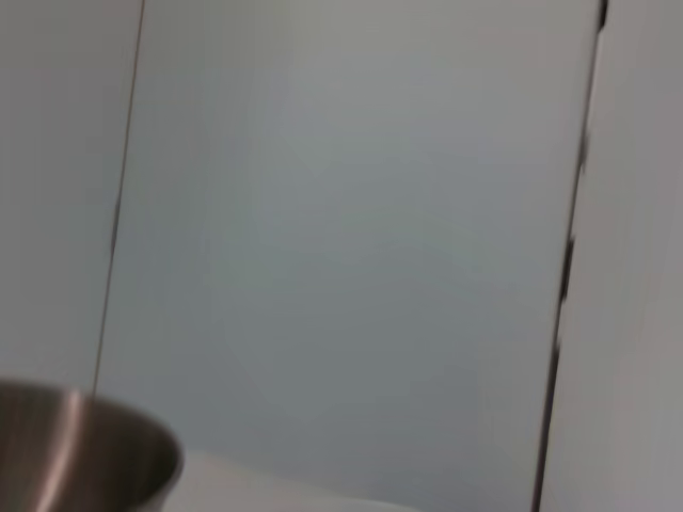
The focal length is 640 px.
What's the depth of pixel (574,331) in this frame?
The depth at pixel (574,331) is 18 inches.
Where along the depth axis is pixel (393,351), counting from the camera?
The z-distance from the camera to pixel (393,351) is 20 inches.
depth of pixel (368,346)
The camera is separated from pixel (368,346) by 20 inches.
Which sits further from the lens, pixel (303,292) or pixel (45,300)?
Of pixel (45,300) and pixel (303,292), the more remote from the camera is pixel (45,300).
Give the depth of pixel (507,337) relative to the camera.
Pixel (507,337) appears at a camera distance of 18 inches.
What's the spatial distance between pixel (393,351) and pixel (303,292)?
The distance separating pixel (393,351) and pixel (303,292) is roughly 4 inches.
